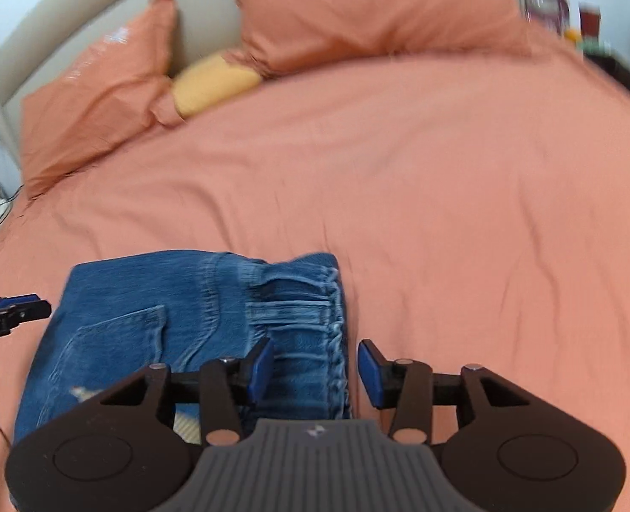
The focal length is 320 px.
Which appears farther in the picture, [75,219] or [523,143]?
[75,219]

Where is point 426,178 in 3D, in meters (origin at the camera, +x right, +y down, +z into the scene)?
(0.103, -0.073, 0.274)

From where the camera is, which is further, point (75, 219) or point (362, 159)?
point (75, 219)

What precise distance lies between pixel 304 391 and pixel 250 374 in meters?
0.062

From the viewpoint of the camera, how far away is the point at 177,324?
0.199 meters

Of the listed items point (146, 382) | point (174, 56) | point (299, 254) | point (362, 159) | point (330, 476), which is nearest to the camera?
point (330, 476)

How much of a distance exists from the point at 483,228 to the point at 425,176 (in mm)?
80

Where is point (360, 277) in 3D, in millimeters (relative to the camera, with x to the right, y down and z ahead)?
(33, 15, 229)

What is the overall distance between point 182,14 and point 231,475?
35.88 inches

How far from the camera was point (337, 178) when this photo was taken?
0.304 m

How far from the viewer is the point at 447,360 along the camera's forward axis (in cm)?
17.3

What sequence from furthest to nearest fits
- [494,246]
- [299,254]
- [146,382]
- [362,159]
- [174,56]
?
[174,56]
[362,159]
[299,254]
[494,246]
[146,382]

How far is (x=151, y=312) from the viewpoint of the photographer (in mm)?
212

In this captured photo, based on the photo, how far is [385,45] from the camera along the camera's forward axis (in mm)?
483

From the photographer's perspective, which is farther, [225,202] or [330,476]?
[225,202]

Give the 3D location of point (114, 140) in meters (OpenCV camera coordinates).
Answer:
(-0.456, -0.266, 0.578)

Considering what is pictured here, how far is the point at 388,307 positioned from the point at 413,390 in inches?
5.35

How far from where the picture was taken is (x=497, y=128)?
0.980 feet

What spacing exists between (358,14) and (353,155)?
36.1 centimetres

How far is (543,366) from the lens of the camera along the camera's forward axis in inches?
5.87

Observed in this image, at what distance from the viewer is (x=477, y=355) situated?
0.169 meters

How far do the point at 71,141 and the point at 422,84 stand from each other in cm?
77.9

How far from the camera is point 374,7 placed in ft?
1.434
